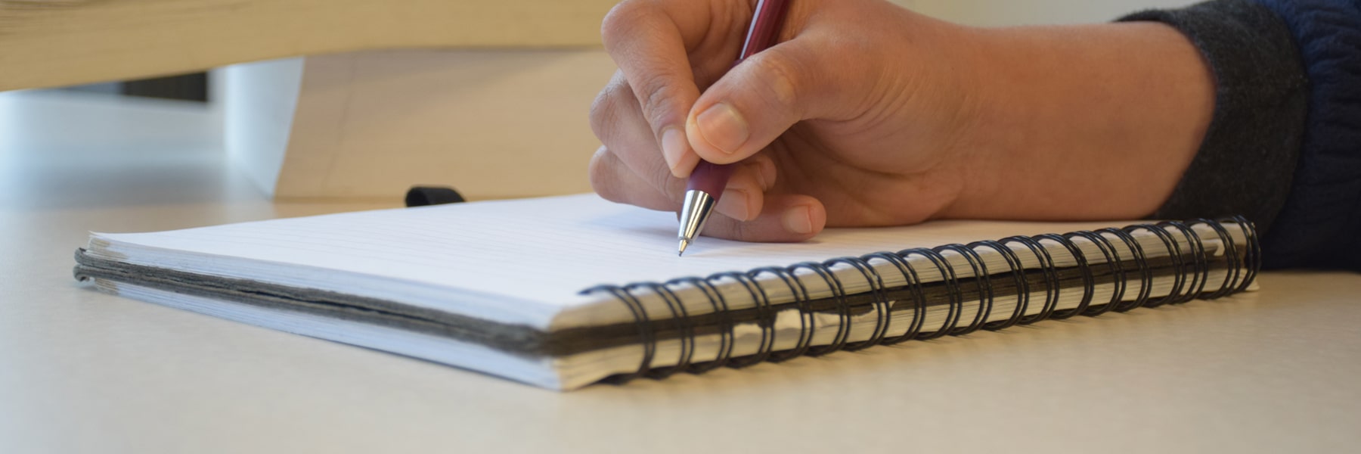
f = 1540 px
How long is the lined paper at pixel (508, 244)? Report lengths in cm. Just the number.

24.9

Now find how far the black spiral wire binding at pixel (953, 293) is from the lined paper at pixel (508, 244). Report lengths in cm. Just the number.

11.2

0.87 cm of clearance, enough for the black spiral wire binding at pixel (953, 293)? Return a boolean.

false

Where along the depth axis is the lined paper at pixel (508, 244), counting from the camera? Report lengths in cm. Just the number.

38.9

